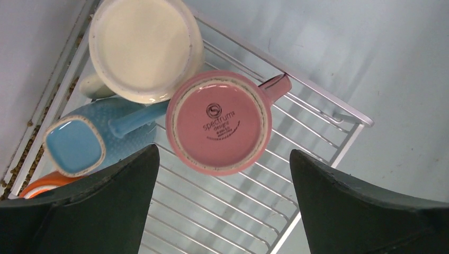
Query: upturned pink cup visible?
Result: yes
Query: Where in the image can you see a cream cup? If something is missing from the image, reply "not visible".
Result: (143, 47)
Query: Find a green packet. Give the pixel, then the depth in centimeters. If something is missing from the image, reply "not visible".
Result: not visible
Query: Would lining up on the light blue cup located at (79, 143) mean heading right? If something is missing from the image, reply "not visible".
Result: no
